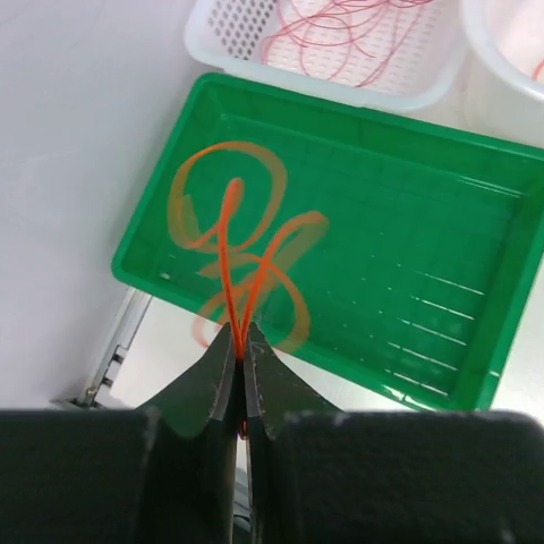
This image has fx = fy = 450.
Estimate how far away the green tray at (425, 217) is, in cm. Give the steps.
True size ≈ 37.5 cm
Edges: (156, 165), (527, 296)
Size in the image = √((527 - 156)² + (296 - 165)²) = 393 px
Distance from the camera = focal length · true size / size in the image = 450 · 37.5 / 393 = 42.9 cm
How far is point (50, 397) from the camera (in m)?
0.521
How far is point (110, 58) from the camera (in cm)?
41.7
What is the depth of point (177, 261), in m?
0.516
